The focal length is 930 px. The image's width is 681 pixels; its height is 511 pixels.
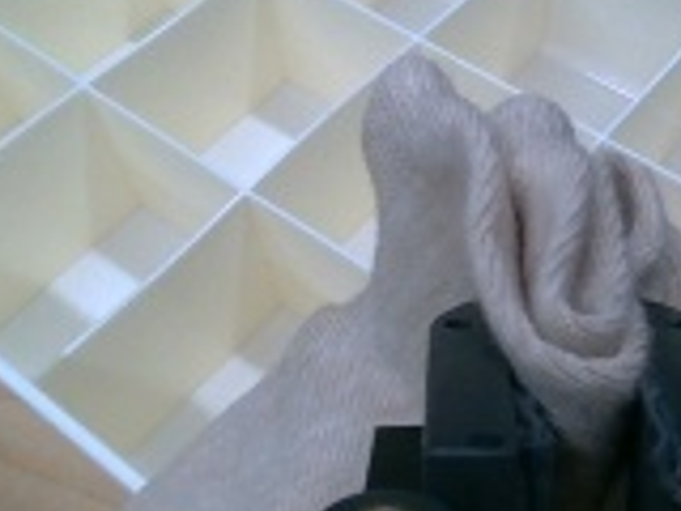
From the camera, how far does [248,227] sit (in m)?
0.230

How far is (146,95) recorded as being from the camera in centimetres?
26.8

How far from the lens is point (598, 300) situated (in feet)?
0.296

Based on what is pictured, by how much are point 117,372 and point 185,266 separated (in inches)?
1.12

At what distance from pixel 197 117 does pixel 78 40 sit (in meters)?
0.055

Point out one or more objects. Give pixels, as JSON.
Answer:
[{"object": "beige knitted sock", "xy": [517, 257]}]

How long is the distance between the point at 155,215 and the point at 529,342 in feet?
0.684

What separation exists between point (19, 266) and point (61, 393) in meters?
0.067

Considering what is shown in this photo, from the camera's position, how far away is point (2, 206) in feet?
0.816

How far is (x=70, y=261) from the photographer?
0.903 feet

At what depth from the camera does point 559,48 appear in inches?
11.72

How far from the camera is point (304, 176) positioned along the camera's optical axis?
9.37 inches

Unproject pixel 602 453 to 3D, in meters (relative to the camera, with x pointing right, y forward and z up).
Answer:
(0.026, 0.087, -0.019)

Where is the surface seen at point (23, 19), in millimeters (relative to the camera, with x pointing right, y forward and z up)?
(-92, 295, 69)

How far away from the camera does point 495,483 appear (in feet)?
0.233
